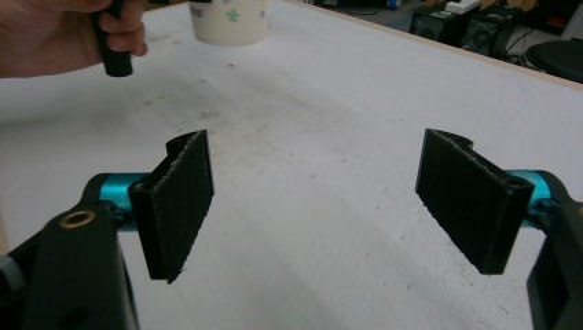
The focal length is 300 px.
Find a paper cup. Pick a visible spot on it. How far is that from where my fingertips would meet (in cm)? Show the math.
Where the fingertips would meet: pixel (314, 187), depth: about 11.2 cm
Paper cup: pixel (230, 24), depth: about 42.2 cm
Ahead = object depth - fingertip depth = 42.2 - 11.2 = 31.0 cm
Right of the fingertips: about -9.4 cm
Down from the fingertips: about -20.9 cm
Total distance = sqrt(ahead^2 + right^2 + down^2) = sqrt(31.0^2 + (-9.4)^2 + (-20.9)^2) = 38.6 cm
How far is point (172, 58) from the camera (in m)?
0.407
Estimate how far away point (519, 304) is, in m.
0.163
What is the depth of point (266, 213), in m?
0.212
